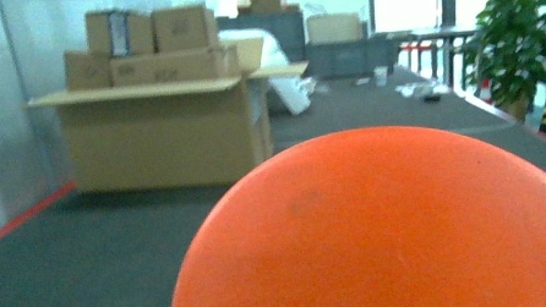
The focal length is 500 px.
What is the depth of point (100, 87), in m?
1.191
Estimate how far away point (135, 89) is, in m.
1.089
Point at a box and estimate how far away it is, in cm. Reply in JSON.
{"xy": [183, 27], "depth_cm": 118.4}
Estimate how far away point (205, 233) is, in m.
0.077
